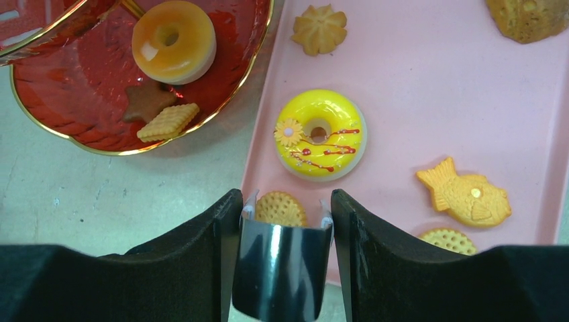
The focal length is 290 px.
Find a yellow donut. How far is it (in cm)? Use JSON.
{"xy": [321, 131], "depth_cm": 21.4}
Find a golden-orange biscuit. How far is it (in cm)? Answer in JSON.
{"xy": [475, 202], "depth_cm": 19.4}
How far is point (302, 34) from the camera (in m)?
0.234
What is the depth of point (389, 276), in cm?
6.4
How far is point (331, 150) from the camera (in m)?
0.200
